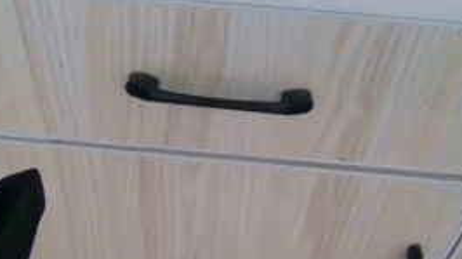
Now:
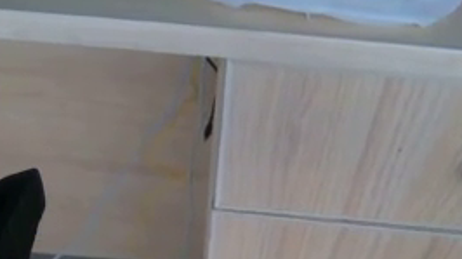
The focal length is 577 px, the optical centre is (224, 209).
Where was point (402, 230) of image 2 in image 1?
[105, 149]
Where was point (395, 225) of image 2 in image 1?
[96, 144]
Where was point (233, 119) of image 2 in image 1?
out of view
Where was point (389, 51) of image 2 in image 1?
out of view
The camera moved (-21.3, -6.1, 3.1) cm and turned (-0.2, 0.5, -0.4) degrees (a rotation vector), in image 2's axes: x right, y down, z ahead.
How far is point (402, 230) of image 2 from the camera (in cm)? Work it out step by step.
In image 1: (105, 149)
Lens distortion: small
Corrected for the turn = (105, 149) rotated by (0.2, -0.5, 0.4) degrees = (100, 146)
Disparity in x = 100 - 402 = -302 px
Pixels from centre = 100 - 224 = -124 px
Depth = (focal length × move right - pixels from centre × move ahead) / disparity = (577 × (-21.3) - (-124) × 3.1) / (-302) = (-12290.1 - (-384.4)) / (-302) = -11905.7 / (-302) = 39.4 cm
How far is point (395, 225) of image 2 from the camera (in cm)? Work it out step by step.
In image 1: (96, 144)
Lens distortion: small
Corrected for the turn = (96, 144) rotated by (0.2, -0.5, 0.4) degrees = (91, 141)
Disparity in x = 91 - 395 = -304 px
Pixels from centre = 91 - 224 = -133 px
Depth = (focal length × move right - pixels from centre × move ahead) / disparity = (577 × (-21.3) - (-133) × 3.1) / (-304) = (-12290.1 - (-412.3)) / (-304) = -11877.8 / (-304) = 39.1 cm
